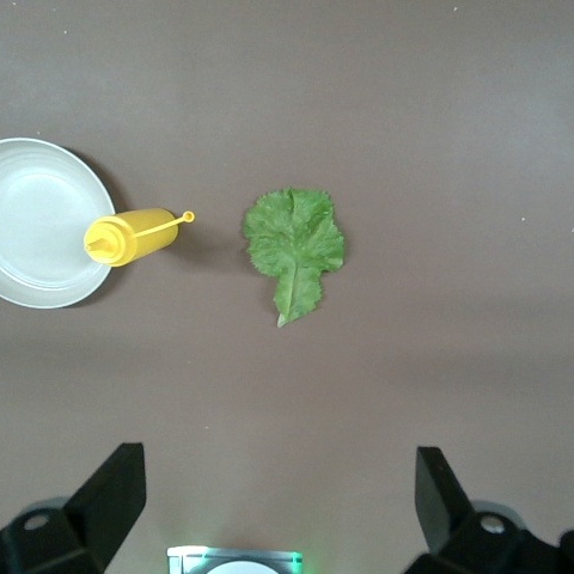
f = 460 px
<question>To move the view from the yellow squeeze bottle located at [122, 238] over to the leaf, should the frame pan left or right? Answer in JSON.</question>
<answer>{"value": "right"}</answer>
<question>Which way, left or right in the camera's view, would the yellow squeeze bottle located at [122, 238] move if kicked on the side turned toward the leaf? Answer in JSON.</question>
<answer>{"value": "left"}</answer>
